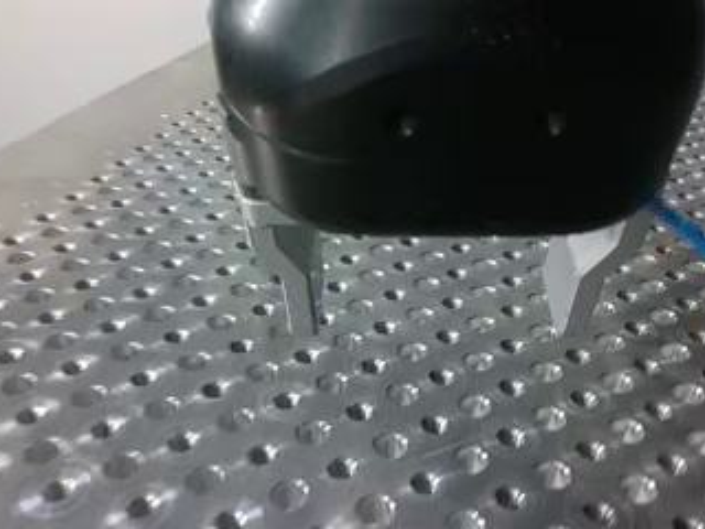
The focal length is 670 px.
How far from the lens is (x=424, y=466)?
160mm

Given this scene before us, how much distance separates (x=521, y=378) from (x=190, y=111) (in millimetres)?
271

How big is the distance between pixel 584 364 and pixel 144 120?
0.904 ft

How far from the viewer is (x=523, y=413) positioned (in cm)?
17.8

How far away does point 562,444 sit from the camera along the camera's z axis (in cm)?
16.8

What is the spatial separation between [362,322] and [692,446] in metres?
0.100

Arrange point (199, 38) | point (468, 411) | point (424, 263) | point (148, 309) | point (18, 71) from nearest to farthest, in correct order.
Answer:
point (468, 411) → point (148, 309) → point (424, 263) → point (199, 38) → point (18, 71)

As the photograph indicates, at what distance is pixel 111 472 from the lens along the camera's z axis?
15.7cm

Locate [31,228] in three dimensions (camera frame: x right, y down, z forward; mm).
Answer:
(-120, -13, 259)

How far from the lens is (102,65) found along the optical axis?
1.302 m

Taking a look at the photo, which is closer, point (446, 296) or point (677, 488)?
point (677, 488)

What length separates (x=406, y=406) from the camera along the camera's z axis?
0.179 metres

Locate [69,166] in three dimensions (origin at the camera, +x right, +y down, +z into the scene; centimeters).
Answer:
(-12.8, -4.4, 31.4)

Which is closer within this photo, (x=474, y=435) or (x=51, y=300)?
(x=474, y=435)

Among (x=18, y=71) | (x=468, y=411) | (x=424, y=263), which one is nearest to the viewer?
(x=468, y=411)

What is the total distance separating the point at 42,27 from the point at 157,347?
1292mm

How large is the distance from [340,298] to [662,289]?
0.383 feet

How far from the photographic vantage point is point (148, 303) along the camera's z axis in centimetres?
21.8

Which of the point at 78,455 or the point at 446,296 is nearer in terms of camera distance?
the point at 78,455

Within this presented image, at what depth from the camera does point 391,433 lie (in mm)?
170

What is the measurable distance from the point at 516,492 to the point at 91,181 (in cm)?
22.9

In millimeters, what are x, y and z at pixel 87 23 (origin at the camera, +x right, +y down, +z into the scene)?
(-482, -439, 1267)

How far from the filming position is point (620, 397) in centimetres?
18.4
